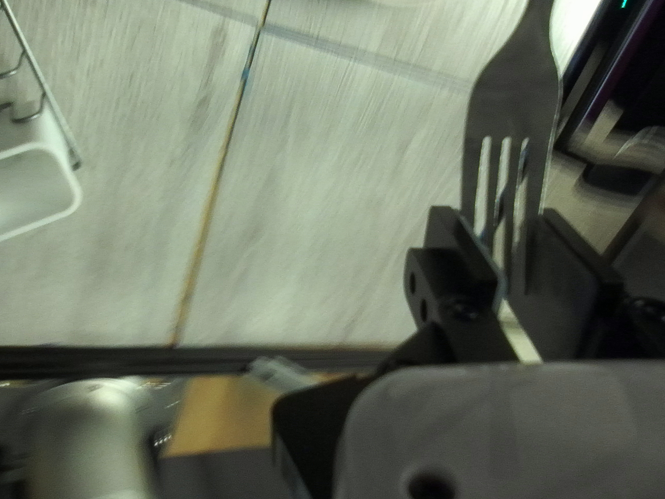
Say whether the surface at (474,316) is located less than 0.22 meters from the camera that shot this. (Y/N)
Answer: Y.
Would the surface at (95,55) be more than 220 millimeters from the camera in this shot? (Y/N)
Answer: Y.
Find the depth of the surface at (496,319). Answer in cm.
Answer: 11.6 centimeters or so.
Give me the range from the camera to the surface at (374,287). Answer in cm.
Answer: The camera is 56.7 centimeters from the surface at (374,287).
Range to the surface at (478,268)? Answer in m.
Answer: That's 0.127 meters.
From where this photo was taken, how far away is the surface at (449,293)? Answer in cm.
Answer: The surface at (449,293) sits about 12.6 centimeters away.
